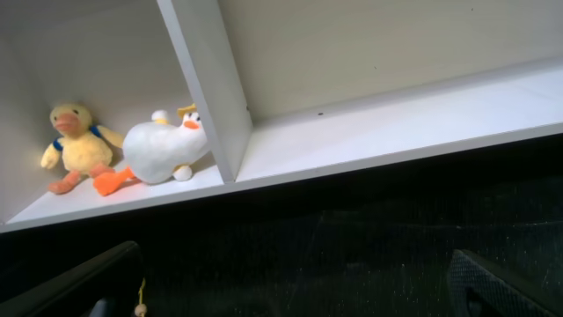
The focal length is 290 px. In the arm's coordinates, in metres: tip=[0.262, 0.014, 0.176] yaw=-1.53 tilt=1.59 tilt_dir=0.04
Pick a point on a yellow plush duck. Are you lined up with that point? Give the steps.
Yellow plush duck: at (76, 143)
Spot straight below the gripper: below the picture
Error right in the picture ~ -0.319 m
Error up in the picture ~ 0.303 m
Picture right, in the arm's axes = (cos(yaw), sin(yaw)) = (cos(-1.53), sin(-1.53)) = (0.041, -0.999)
Picture up, in the arm's axes = (-sin(yaw), cos(yaw)) = (0.999, 0.041)
Move = error right * picture right + error up * picture up = -0.319 * (0.041, -0.999) + 0.303 * (0.999, 0.041) = (0.290, 0.331) m
New position = tip + move = (0.262, 0.014) + (0.290, 0.331) = (0.552, 0.345) m
Distance to move = sqrt(0.290**2 + 0.331**2) = 0.440 m
Lined up (within 0.02 m)? 0.440 >= 0.02, so no
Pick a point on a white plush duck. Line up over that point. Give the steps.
White plush duck: at (158, 152)
Spot straight below the gripper: below the picture
Error right in the picture ~ -0.160 m
Error up in the picture ~ 0.225 m
Picture right, in the arm's axes = (cos(yaw), sin(yaw)) = (cos(-1.53), sin(-1.53)) = (0.041, -0.999)
Picture up, in the arm's axes = (-sin(yaw), cos(yaw)) = (0.999, 0.041)
Move = error right * picture right + error up * picture up = -0.160 * (0.041, -0.999) + 0.225 * (0.999, 0.041) = (0.218, 0.169) m
New position = tip + move = (0.262, 0.014) + (0.218, 0.169) = (0.480, 0.183) m
Distance to move = sqrt(0.218**2 + 0.169**2) = 0.276 m
Lined up before the move (within 0.02 m)? 0.276 >= 0.02, so no
